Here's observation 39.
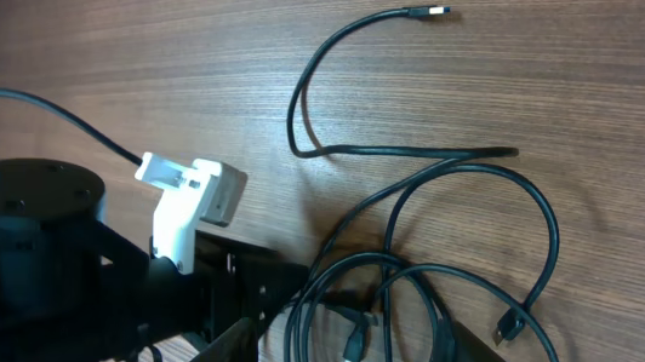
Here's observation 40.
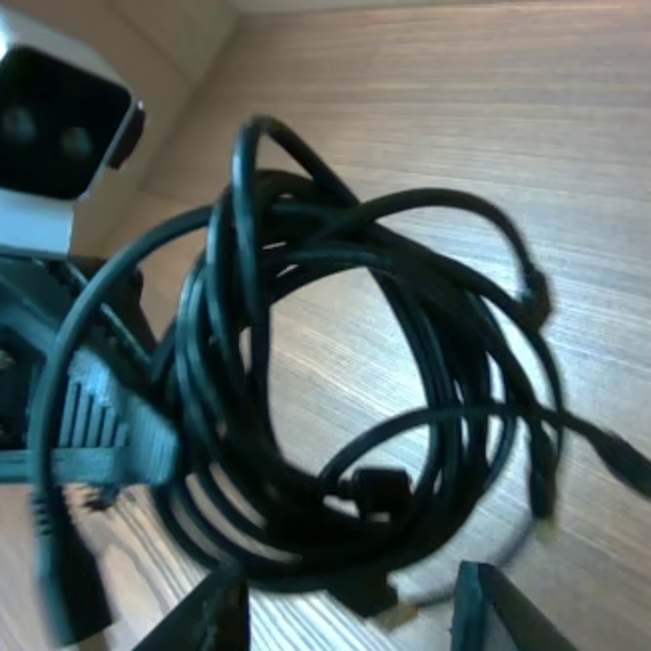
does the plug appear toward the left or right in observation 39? right
